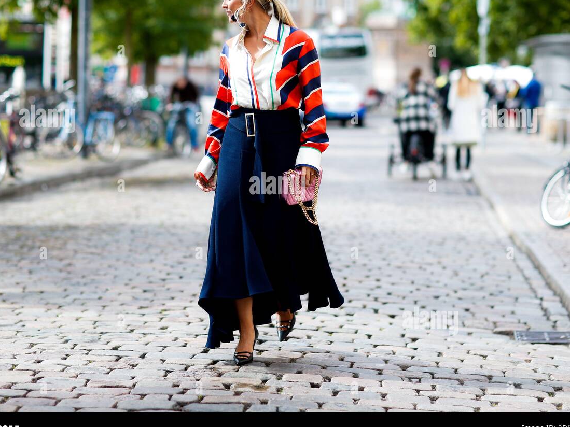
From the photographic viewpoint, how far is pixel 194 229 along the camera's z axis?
449 inches

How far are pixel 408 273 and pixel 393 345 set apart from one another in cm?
270

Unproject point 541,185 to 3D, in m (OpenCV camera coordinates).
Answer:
(3.95, -0.43, 16.43)

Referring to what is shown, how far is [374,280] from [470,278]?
90cm

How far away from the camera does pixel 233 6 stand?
5.34 m

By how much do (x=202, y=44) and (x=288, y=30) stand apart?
30.5 m

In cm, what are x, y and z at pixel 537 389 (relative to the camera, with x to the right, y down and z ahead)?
(126, 88, 534)

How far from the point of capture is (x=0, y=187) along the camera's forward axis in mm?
14612

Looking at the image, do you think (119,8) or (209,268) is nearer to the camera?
(209,268)

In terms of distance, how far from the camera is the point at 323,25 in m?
58.6

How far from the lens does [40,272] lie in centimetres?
846

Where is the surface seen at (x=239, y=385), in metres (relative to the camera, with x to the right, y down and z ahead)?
(-0.22, 0.82, 5.08)

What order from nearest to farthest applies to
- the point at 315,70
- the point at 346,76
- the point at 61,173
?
the point at 315,70
the point at 61,173
the point at 346,76

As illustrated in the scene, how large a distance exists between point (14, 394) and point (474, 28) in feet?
123

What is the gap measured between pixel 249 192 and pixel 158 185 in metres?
11.5

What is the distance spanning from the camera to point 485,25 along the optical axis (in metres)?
23.8

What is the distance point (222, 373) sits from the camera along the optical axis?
210 inches

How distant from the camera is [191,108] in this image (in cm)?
2351

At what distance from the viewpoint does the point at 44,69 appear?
3250 centimetres

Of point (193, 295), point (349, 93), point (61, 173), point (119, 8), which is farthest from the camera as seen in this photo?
point (349, 93)

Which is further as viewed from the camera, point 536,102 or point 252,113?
point 536,102

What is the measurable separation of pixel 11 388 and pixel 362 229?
7.08 m

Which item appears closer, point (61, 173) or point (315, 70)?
point (315, 70)
